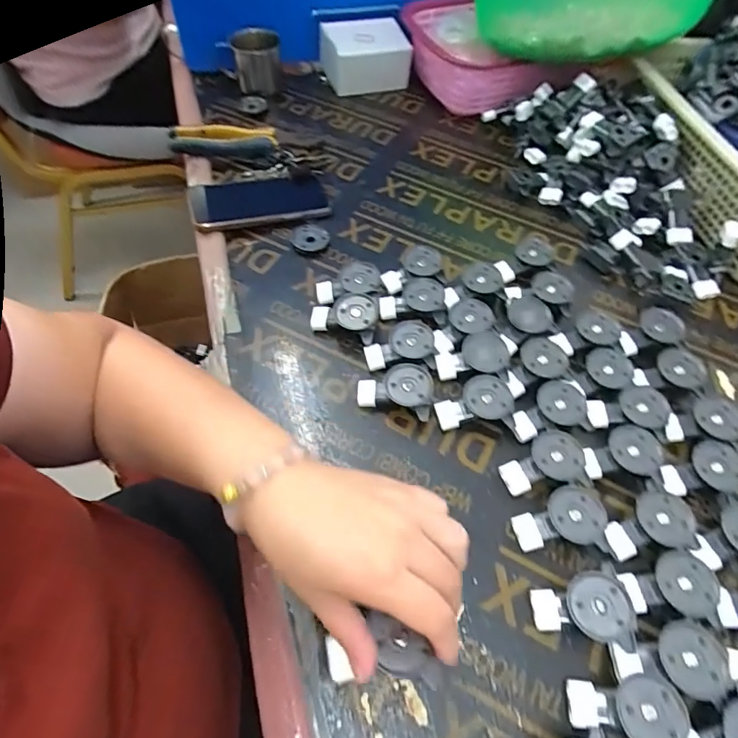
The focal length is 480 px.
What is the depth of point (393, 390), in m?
0.420
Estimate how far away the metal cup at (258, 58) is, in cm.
70.6
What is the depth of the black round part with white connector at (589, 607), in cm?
34.4
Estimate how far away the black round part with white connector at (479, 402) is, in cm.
43.3
